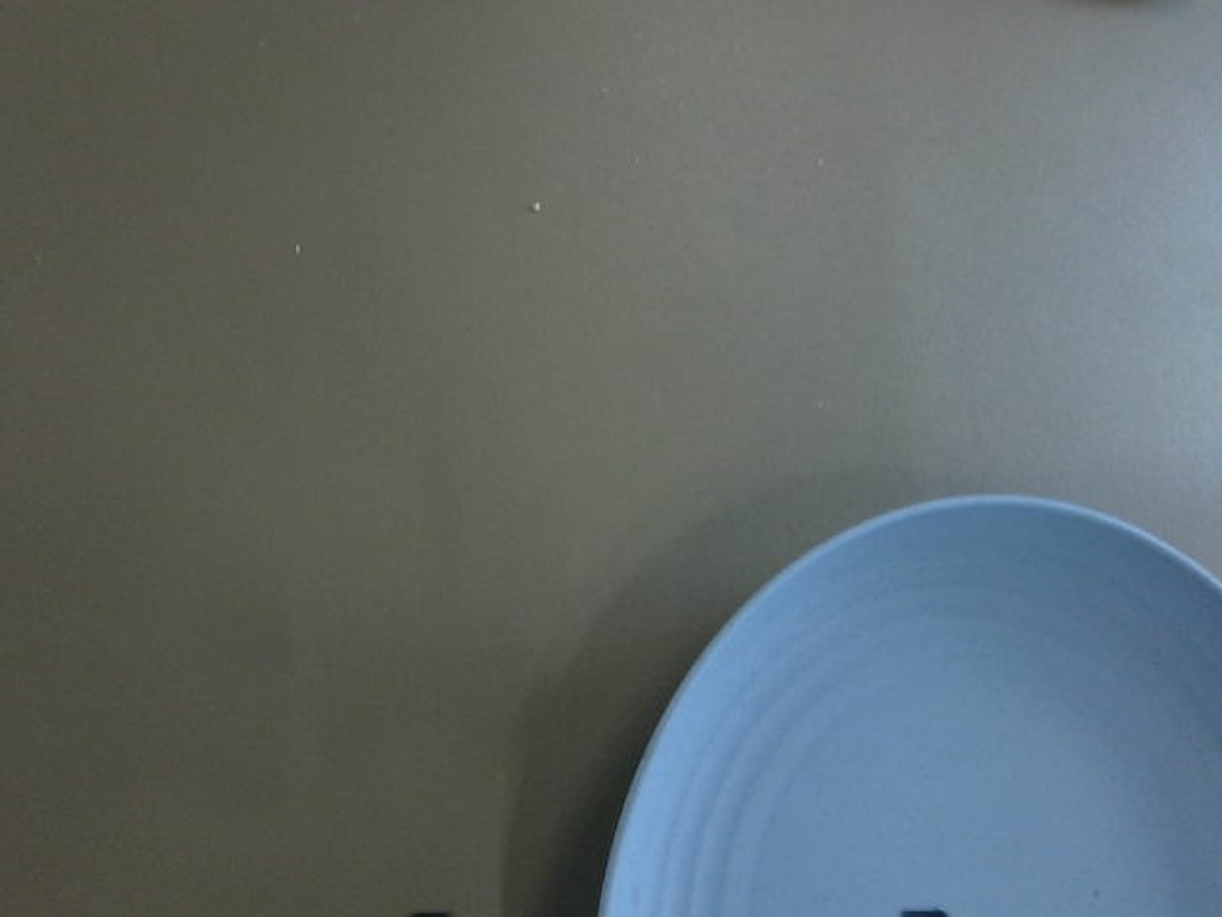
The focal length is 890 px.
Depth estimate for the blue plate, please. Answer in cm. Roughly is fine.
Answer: 25
